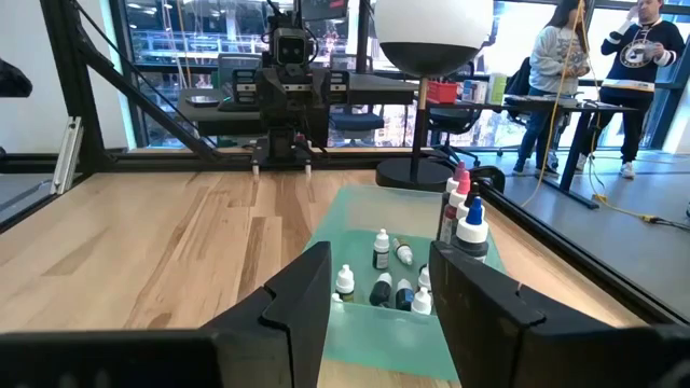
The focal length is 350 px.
Which is the more distant of the point at 537,183 and the point at 657,260? -> point at 537,183
Which is the more distant of the point at 41,89 and the point at 481,213? -> point at 41,89
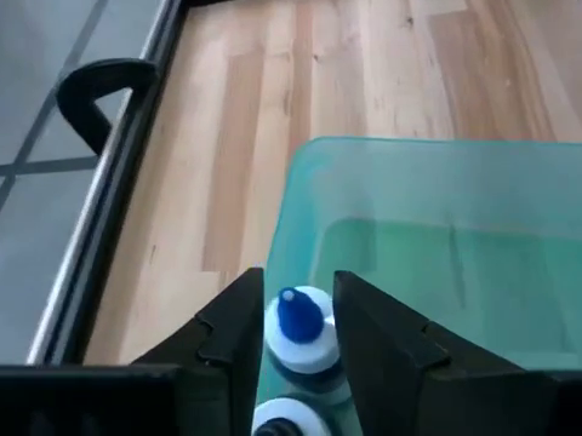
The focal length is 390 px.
Which is the more distant of the point at 294,213 and the point at 20,178? -> point at 20,178
Which is the more distant of the point at 75,139 and the point at 327,310? -> point at 75,139
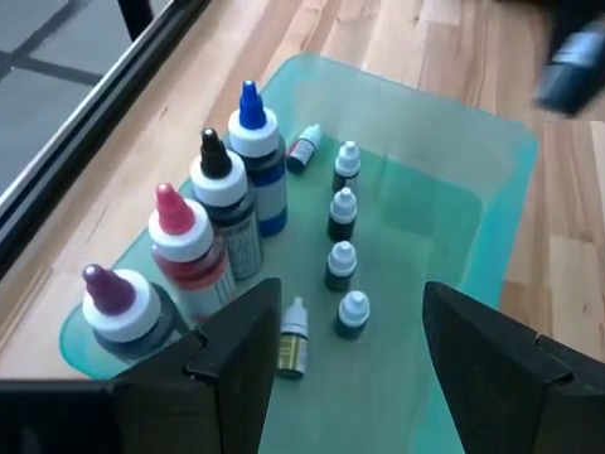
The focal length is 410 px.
Which is the more distant of the point at 217,175 and the point at 48,121? -> point at 48,121
Which is the more distant of the point at 81,71 and the point at 550,136? -> point at 81,71
